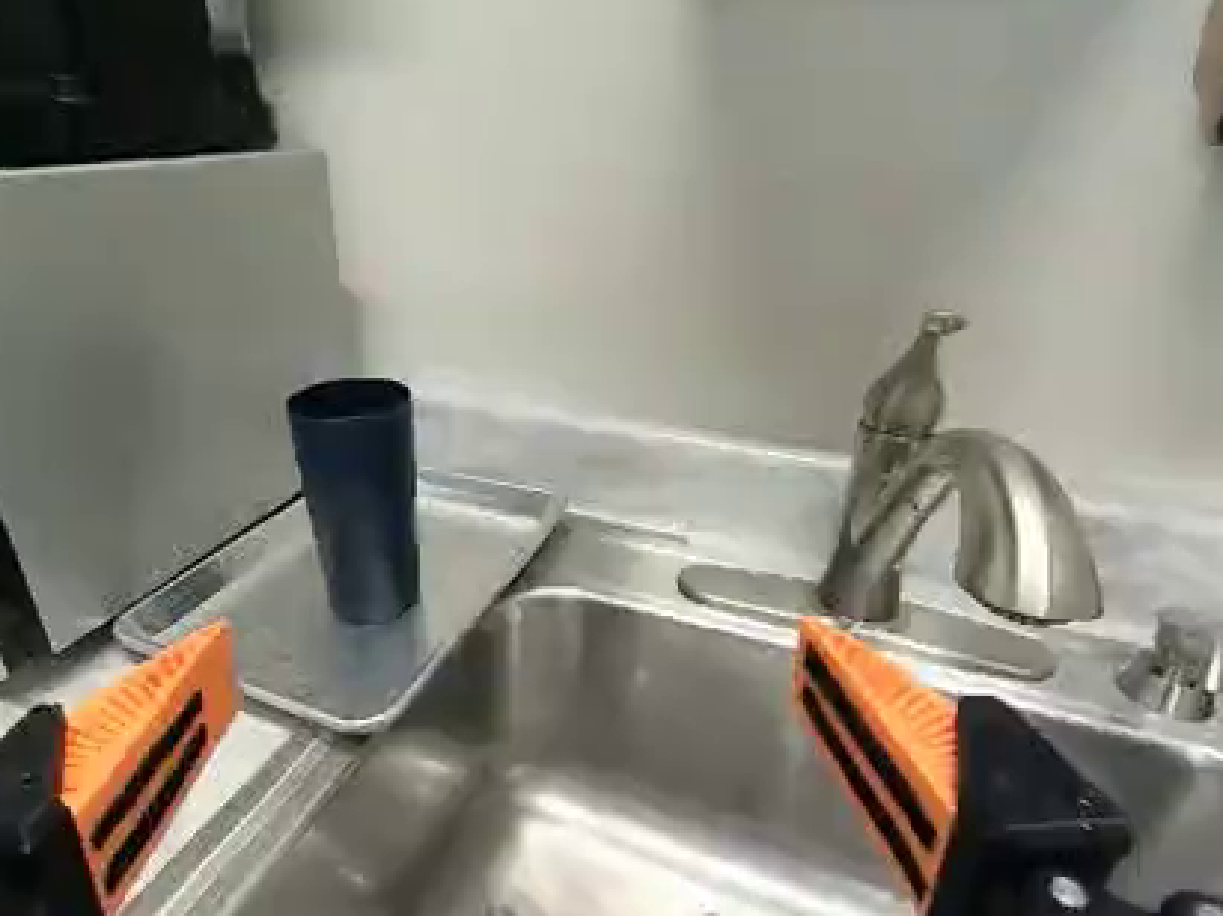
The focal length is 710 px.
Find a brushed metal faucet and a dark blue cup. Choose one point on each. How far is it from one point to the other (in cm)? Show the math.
Brushed metal faucet: at (1028, 566), depth ≈ 28.2 cm
Dark blue cup: at (352, 426), depth ≈ 45.9 cm
Offset in the image plane ≈ 31.8 cm
Depth offset = 45.9 - 28.2 = 17.7 cm
Straight-line distance = √(offset in the image plane² + depth offset²) = √(31.8² + 17.7²) = 36.4 cm
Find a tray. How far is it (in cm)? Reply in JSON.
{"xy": [319, 670], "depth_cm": 49.2}
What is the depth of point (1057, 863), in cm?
11.0
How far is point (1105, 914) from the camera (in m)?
0.103
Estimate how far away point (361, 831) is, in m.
0.443
